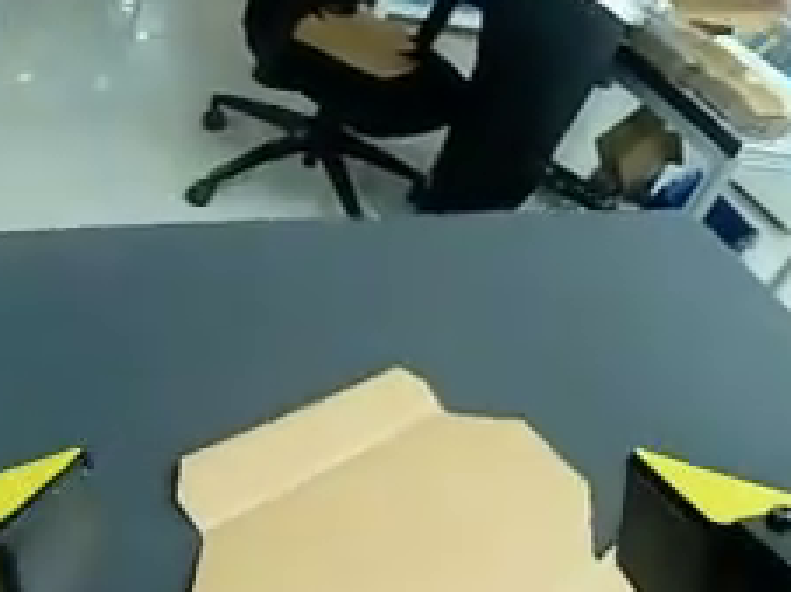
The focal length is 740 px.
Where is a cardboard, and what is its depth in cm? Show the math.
Position in the image: (369, 43)
Edges: (302, 21), (415, 59)
Span in pixels = √((415 − 302)² + (59 − 21)²) = 119 px
Physical span ≈ 29.0 cm
Distance from the camera = focal length × physical span / span in pixels = 740 × 29.0 / 119 = 180.3 cm
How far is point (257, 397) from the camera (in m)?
0.420
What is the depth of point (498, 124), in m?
1.393
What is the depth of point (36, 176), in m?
1.618
